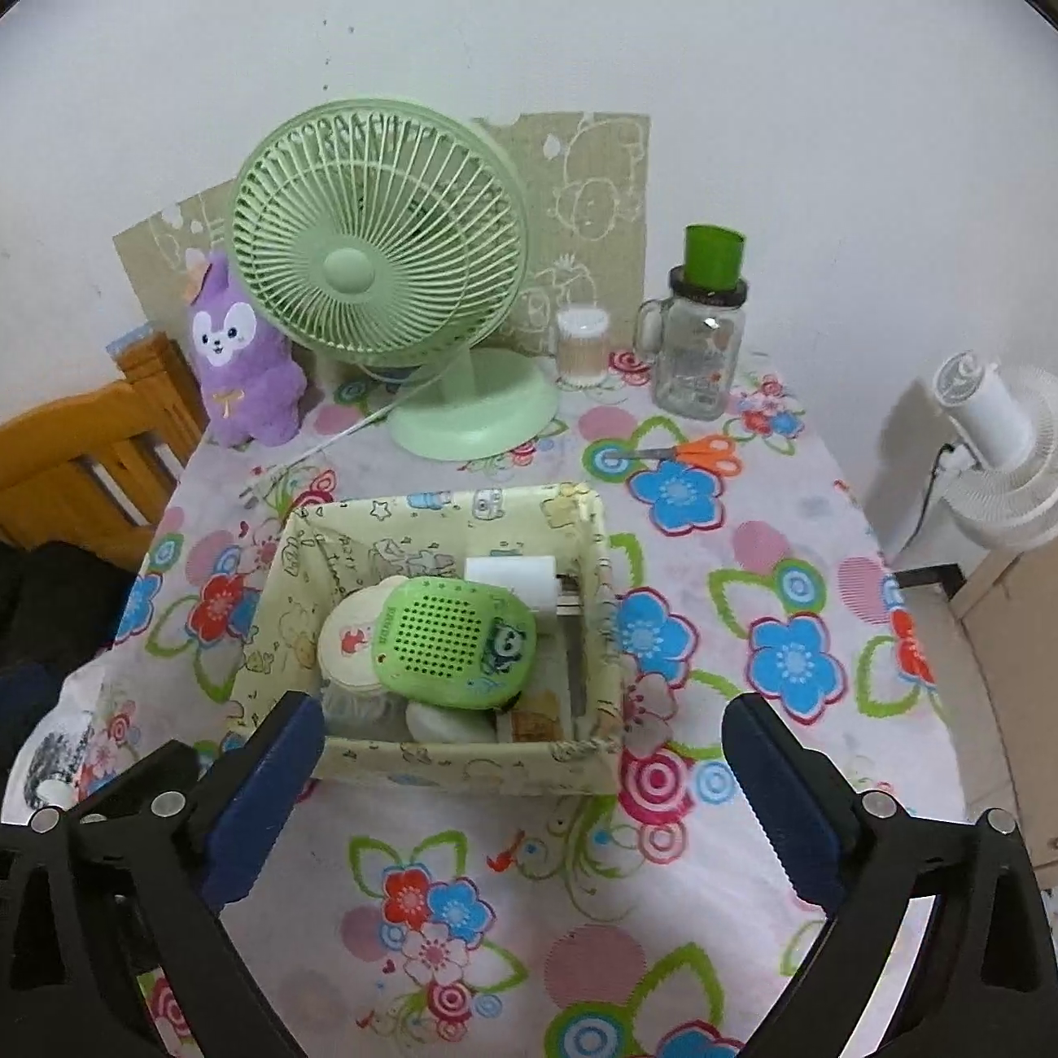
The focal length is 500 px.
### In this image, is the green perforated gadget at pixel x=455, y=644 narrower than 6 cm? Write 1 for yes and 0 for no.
0

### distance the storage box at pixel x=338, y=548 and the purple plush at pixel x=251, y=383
26.1 cm

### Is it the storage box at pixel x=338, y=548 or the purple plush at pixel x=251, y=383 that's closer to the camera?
the storage box

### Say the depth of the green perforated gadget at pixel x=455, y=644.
27.6 cm

